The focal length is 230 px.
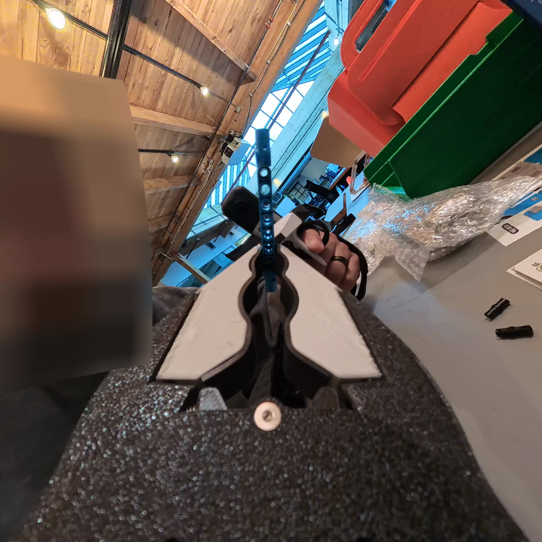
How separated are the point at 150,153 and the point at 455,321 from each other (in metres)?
4.73

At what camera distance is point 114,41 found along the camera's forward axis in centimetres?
204.6

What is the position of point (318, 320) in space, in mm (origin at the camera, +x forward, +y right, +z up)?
(81, 17, -18)

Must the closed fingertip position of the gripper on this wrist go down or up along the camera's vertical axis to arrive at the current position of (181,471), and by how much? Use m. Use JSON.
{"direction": "down", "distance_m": 0.053}

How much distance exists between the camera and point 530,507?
0.304 feet

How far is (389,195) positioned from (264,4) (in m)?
5.09

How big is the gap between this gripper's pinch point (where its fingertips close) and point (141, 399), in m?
0.11

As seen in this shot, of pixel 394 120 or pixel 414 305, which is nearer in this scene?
pixel 414 305

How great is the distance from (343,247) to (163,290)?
0.34 metres

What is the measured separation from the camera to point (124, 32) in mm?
2040

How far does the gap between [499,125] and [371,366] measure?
390mm

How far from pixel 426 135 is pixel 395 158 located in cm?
4.1

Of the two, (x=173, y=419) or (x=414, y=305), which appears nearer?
(x=173, y=419)

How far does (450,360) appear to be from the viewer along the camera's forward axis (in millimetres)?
161

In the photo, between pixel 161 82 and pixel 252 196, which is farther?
pixel 161 82

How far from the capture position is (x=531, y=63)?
0.25m

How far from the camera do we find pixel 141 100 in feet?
10.15

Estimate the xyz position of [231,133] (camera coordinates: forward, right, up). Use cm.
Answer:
(445.2, -76.5, 268.3)

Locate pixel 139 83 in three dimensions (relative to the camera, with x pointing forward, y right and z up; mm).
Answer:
(2905, -1686, 2393)

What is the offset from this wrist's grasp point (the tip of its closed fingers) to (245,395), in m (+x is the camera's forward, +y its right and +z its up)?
(0.271, -0.046, -0.248)

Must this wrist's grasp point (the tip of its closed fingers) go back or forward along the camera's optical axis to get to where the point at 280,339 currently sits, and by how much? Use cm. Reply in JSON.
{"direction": "forward", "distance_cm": 27.3}

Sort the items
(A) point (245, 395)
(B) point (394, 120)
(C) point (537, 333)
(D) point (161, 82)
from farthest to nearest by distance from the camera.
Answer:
(D) point (161, 82)
(B) point (394, 120)
(A) point (245, 395)
(C) point (537, 333)

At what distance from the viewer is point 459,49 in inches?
16.33

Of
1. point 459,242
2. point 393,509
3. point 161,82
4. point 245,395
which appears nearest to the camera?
point 393,509

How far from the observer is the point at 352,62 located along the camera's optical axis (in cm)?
47.4

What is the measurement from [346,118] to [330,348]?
66.9 centimetres

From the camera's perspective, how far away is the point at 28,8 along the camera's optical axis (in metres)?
1.74
